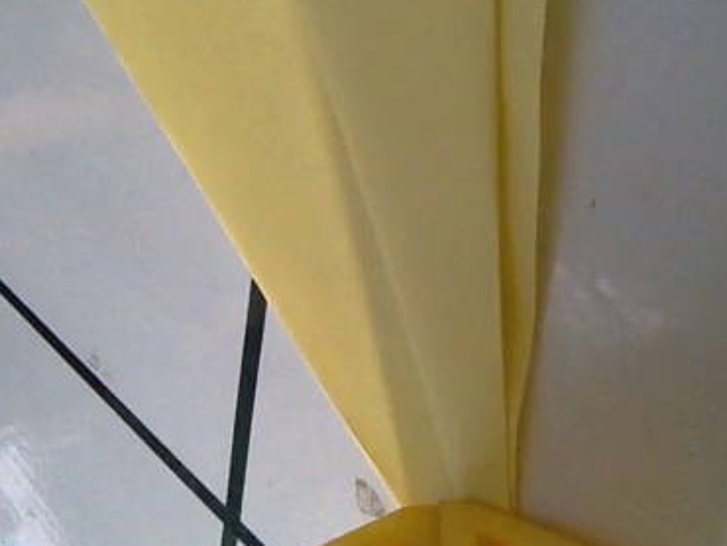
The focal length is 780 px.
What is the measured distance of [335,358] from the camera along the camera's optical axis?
10.1cm

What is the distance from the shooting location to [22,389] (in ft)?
0.616

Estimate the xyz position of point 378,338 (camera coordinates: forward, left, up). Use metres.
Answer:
(0.094, -0.002, -0.008)

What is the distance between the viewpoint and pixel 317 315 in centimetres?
10.1

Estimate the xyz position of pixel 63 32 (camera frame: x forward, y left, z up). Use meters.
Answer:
(0.134, 0.050, 0.041)

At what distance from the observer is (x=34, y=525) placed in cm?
20.5

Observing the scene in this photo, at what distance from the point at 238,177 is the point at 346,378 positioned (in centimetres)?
3.1

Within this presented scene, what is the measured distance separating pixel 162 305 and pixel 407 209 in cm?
6.2

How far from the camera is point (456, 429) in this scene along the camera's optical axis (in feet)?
0.286

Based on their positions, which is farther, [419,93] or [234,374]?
[234,374]

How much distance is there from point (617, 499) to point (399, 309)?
0.031 meters

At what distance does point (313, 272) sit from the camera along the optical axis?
0.099m

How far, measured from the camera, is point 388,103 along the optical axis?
0.082m

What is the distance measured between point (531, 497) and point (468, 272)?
0.086 feet

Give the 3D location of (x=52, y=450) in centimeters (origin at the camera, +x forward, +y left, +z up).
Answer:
(18.4, 7.1, -4.1)

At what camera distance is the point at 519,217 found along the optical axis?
75 mm

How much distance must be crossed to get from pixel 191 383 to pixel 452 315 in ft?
0.203

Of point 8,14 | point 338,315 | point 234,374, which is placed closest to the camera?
point 338,315

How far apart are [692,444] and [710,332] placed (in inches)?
0.44

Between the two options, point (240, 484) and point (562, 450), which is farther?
point (240, 484)

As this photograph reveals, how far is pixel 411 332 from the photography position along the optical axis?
0.290 feet

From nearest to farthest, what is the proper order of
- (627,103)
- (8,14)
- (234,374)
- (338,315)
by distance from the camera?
1. (627,103)
2. (338,315)
3. (234,374)
4. (8,14)

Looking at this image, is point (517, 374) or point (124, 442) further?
point (124, 442)
